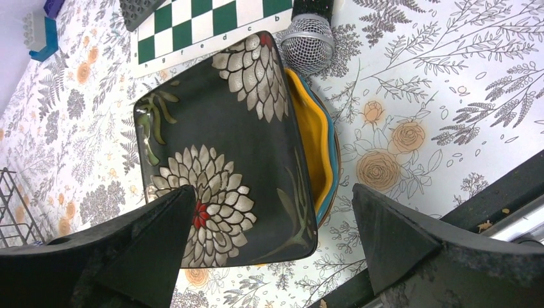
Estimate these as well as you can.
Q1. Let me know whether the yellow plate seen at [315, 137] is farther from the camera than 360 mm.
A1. No.

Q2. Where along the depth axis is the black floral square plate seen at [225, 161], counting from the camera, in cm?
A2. Approximately 27.1 cm.

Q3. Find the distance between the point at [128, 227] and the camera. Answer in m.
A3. Approximately 0.088 m.

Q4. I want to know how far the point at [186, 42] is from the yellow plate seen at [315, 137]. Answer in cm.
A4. Approximately 25.5 cm.

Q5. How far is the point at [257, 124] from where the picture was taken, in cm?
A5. Approximately 25.1 cm.

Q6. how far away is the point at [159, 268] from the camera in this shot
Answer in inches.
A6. Approximately 4.2 in.

